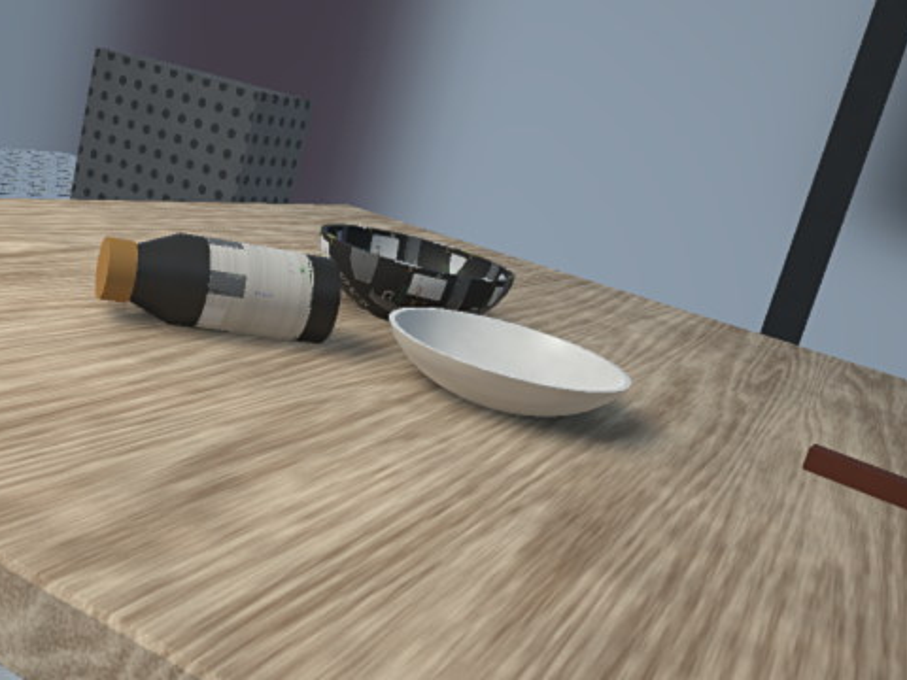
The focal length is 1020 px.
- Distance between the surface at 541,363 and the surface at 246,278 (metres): 0.17
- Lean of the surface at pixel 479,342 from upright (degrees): 48
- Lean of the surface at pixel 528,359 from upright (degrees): 51
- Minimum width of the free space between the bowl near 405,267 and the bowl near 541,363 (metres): 0.02
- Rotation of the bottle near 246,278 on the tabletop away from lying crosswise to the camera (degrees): 27
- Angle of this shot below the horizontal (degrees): 13
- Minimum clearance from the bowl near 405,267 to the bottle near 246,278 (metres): 0.05
